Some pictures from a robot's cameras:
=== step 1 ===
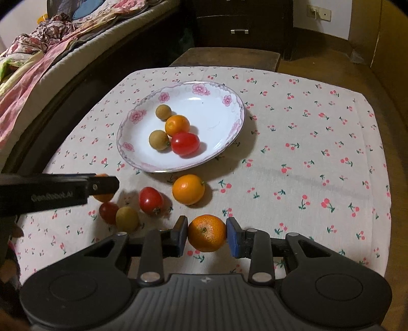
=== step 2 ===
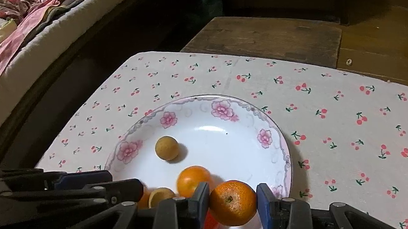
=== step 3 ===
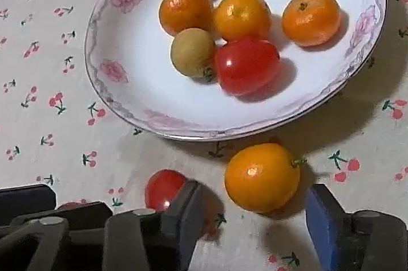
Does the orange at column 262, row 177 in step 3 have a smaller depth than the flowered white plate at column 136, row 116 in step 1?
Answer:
Yes
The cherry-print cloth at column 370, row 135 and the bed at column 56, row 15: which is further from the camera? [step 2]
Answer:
The bed
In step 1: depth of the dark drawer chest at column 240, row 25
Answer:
73.9 centimetres
